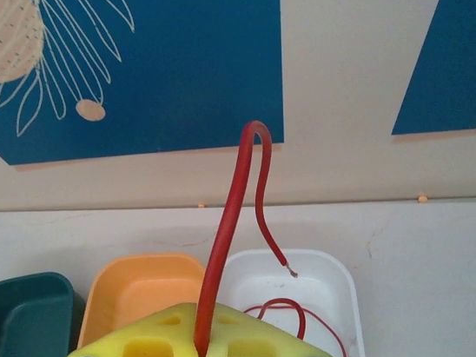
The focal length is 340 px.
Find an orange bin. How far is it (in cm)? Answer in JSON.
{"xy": [137, 286], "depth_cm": 50.3}
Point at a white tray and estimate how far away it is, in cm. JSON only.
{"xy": [254, 279], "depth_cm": 46.8}
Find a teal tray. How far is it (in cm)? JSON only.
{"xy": [21, 329], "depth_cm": 51.3}
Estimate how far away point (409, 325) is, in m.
0.404
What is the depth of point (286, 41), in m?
0.312
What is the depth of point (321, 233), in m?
0.490
